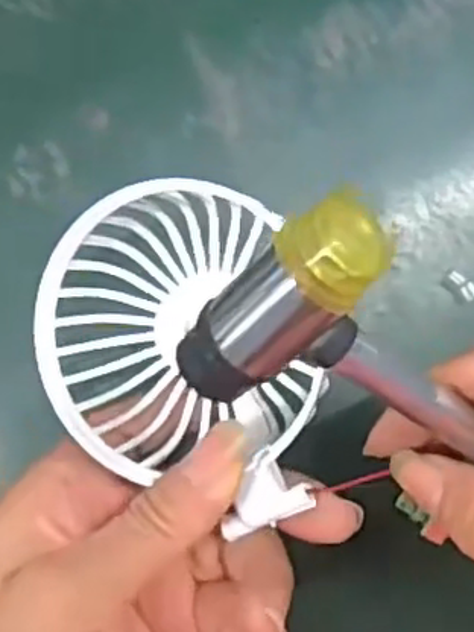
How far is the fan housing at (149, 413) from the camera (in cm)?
28.5
